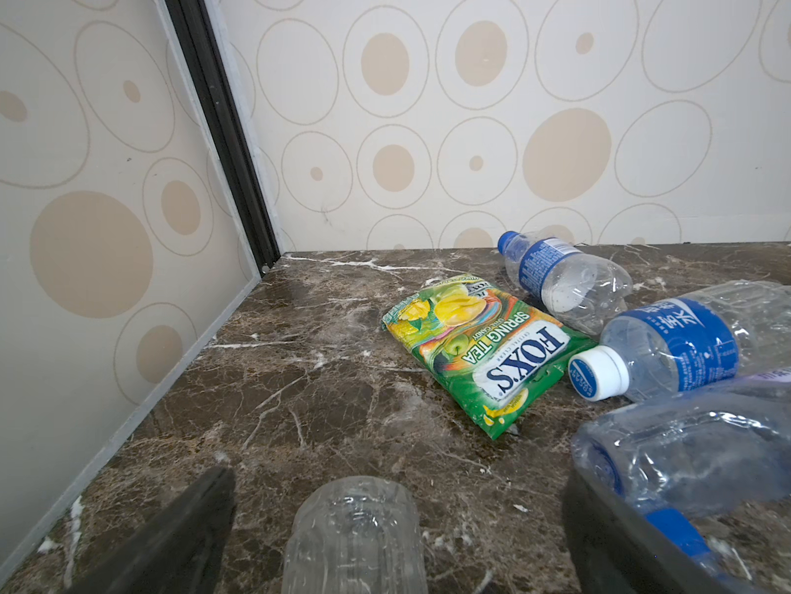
- width of the packet in scene: 13 centimetres
- distance from camera to the bottle seen at (x=582, y=285): 29 centimetres
- the packet depth: 26 centimetres
- camera range to the blue label seen at (x=542, y=256): 32 centimetres
